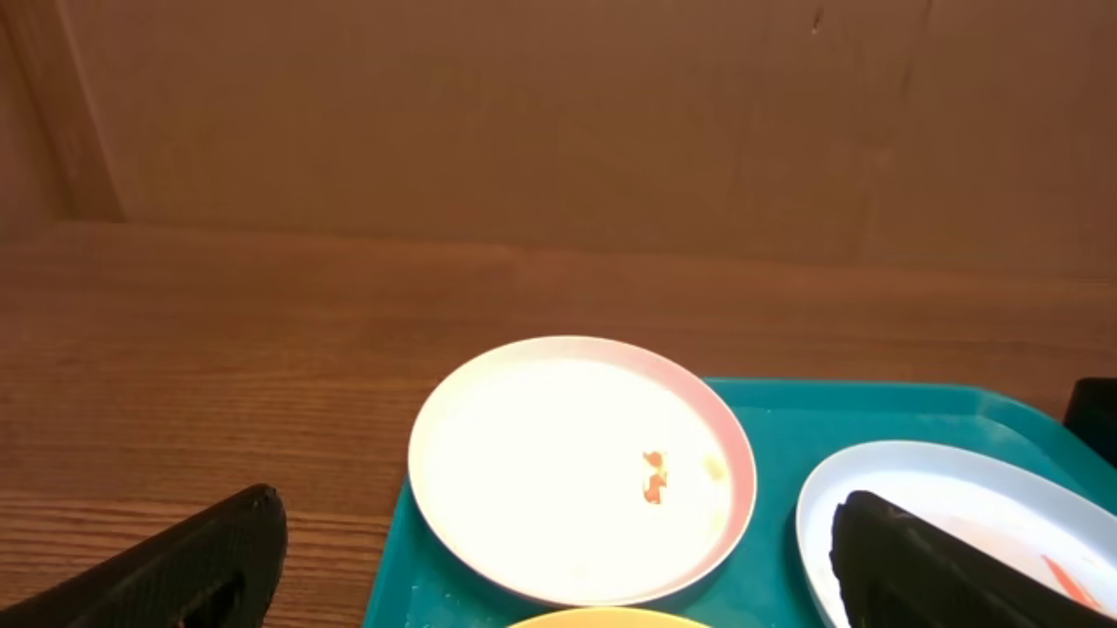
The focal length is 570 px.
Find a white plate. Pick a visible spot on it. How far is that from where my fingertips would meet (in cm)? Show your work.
Where the fingertips would meet: at (555, 516), depth ≈ 9.5 cm
White plate: at (582, 463), depth ≈ 32.7 cm
Ahead = object depth − fingertip depth = 32.7 − 9.5 = 23.2 cm
Right of the fingertips ≈ 1.3 cm
Down from the fingertips ≈ 5.1 cm
Total distance = √(ahead² + right² + down²) = √(23.2² + 1.3² + 5.1²) = 23.8 cm
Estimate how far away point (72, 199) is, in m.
0.606
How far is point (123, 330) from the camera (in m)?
0.434
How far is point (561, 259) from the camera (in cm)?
59.1
